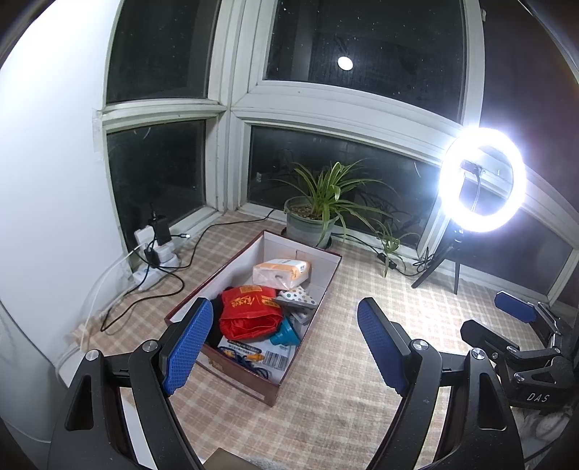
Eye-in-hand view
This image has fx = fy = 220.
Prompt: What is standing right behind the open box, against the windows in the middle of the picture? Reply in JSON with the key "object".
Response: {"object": "potted plant"}

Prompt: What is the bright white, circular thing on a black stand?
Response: It's a ring light that is switched on.

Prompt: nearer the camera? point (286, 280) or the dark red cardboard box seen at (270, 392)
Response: dark red cardboard box seen at (270, 392)

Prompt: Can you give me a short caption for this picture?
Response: Black gripper fingers reach toward a box of assorted items by dark windows, with a plant and a glowing light nearby.

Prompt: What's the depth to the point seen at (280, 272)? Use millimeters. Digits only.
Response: 409

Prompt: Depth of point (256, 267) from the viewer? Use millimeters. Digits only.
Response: 428

